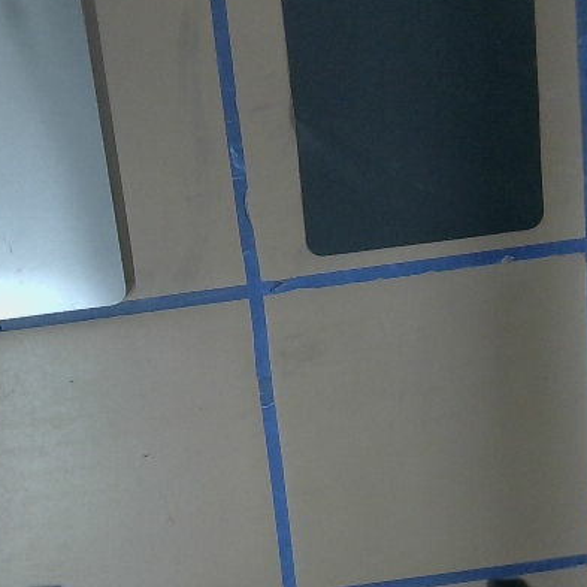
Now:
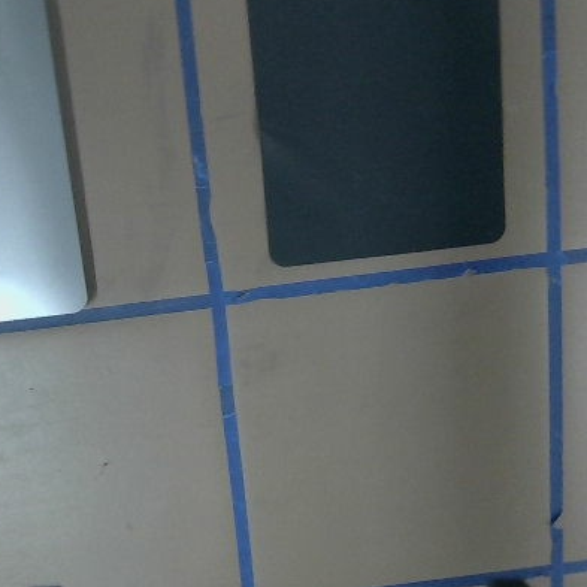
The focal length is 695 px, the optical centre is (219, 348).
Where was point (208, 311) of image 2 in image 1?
[245, 301]
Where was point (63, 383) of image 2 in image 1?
[102, 375]
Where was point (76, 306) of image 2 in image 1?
[115, 299]
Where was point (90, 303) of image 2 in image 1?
[128, 295]
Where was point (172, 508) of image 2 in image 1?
[211, 499]
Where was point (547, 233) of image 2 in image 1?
[585, 219]
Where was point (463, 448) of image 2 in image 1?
[503, 436]
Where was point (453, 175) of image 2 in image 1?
[490, 161]
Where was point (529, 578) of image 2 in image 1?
[570, 567]
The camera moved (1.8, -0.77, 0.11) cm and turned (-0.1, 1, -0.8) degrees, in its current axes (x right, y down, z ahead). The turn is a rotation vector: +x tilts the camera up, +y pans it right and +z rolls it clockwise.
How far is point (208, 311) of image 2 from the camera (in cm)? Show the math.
In image 1: (245, 301)
Lens distortion: small
Without the rotation = (245, 301) rotated by (0.1, -1, 0.8) degrees = (234, 300)
Shift in x = 234 - 208 = 26 px
Pixels from centre = 234 - 219 = 15 px
Depth = (focal length * move right - pixels from centre * move ahead) / shift = (695 * 1.8 - 15 * 0.11) / 26 = (1251 - 1.65) / 26 = 1249.35 / 26 = 48.1 cm
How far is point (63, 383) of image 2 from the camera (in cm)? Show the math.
In image 1: (102, 375)
Lens distortion: small
Without the rotation = (102, 375) rotated by (0.1, -1, 0.8) degrees = (89, 372)
Shift in x = 89 - 63 = 26 px
Pixels from centre = 89 - 219 = -130 px
Depth = (focal length * move right - pixels from centre * move ahead) / shift = (695 * 1.8 - (-130) * 0.11) / 26 = (1251 - (-14.3)) / 26 = 1265.3 / 26 = 48.7 cm
